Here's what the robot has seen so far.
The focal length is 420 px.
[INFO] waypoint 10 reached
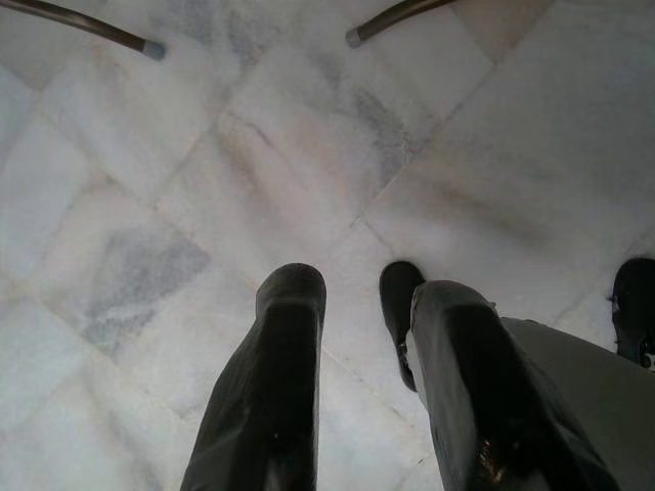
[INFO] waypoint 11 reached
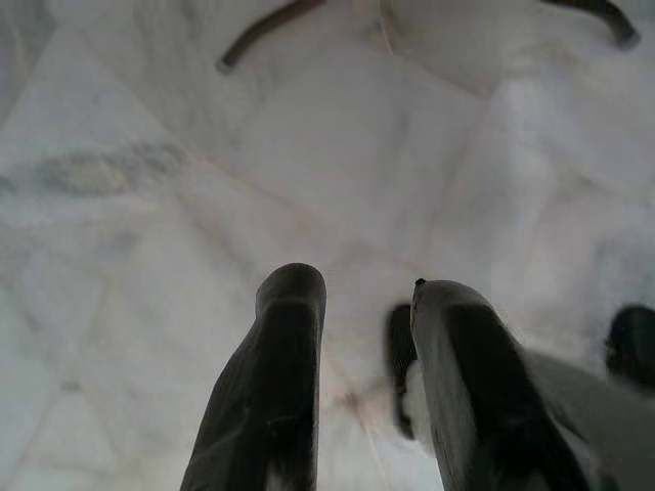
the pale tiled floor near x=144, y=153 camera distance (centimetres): 70.1
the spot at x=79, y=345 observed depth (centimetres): 70.2
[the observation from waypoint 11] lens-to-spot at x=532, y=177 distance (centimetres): 63.9
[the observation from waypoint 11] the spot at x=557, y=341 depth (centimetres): 63.3
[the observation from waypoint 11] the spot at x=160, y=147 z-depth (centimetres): 69.8
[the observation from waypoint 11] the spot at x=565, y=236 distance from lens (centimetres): 63.6
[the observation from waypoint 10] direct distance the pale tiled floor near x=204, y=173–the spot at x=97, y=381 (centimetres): 39.8
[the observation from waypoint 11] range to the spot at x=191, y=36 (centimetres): 70.8
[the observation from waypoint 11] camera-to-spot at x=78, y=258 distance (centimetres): 70.6
